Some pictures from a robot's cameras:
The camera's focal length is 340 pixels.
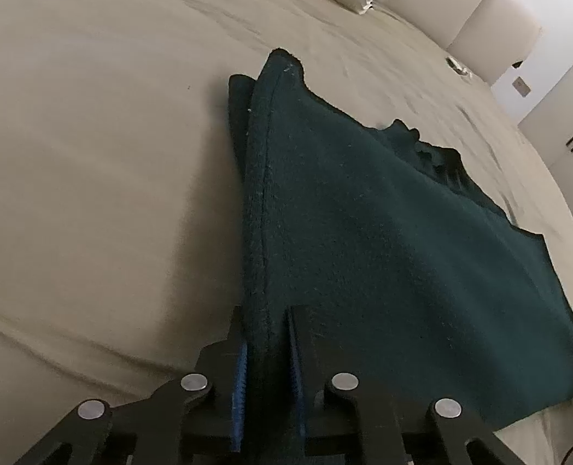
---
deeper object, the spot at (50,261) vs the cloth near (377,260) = cloth near (377,260)
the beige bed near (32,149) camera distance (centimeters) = 13.3
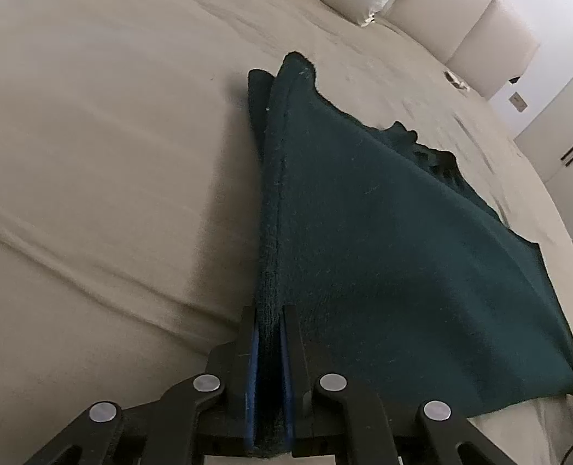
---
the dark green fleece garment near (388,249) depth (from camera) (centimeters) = 20.8
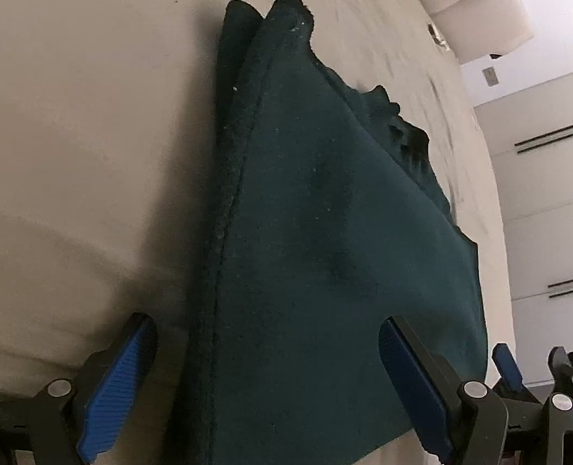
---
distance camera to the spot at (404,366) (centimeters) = 9.4
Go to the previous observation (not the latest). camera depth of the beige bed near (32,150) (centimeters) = 12.7
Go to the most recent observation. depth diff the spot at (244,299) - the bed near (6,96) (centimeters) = 5.5
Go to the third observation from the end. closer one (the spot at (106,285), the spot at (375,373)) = spot at (106,285)
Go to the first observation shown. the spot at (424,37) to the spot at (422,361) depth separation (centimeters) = 112.8
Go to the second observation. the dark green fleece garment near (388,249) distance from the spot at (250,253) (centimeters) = 9.1
